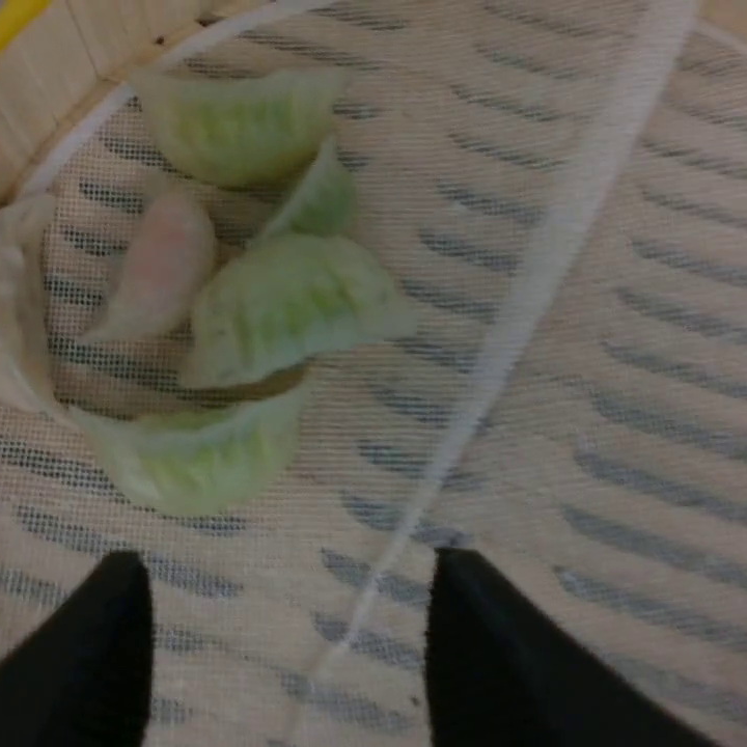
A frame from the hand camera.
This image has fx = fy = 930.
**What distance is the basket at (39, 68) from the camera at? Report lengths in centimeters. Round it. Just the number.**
22

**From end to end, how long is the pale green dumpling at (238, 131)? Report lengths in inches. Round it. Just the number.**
2

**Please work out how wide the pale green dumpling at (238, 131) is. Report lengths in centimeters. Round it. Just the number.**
3

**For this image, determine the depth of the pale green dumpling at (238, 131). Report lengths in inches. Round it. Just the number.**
9

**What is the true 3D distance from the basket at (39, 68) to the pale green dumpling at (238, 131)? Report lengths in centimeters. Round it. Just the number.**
5

